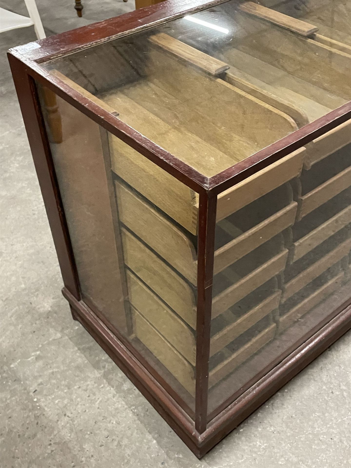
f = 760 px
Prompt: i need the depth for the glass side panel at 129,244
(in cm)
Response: 178.1 cm

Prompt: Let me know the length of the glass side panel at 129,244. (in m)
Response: 0.820 m

